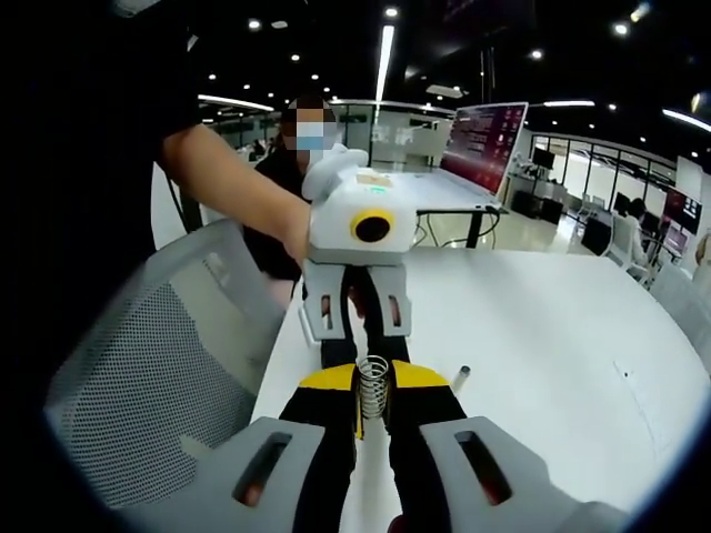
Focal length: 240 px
(1) When you look at this picture and think about how far things are from the camera, which would you say is nearer, the spot at pixel 388,124 or the spot at pixel 517,197?
Solution: the spot at pixel 517,197
(2) what depth is the spot at pixel 239,137 at
Solution: It's about 14.8 feet away.
(3) Need to know the nearer one: the spot at pixel 546,137 or the spot at pixel 502,127.
Solution: Closer: the spot at pixel 502,127
